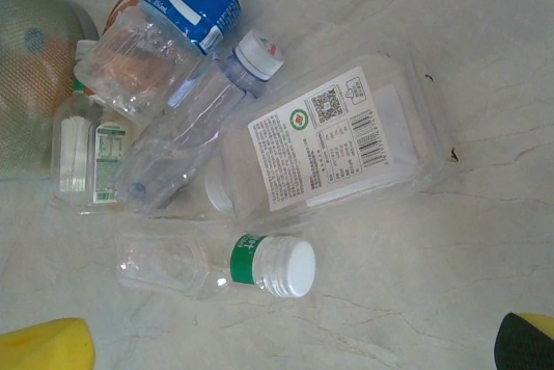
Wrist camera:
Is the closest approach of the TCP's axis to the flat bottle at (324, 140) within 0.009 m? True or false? False
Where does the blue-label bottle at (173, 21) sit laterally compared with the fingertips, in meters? Left: 0.082 m
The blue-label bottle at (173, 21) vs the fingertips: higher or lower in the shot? Higher
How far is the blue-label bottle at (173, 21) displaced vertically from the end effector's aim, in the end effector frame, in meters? Up: 0.049 m
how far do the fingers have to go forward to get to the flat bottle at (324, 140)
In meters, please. About 0.156 m
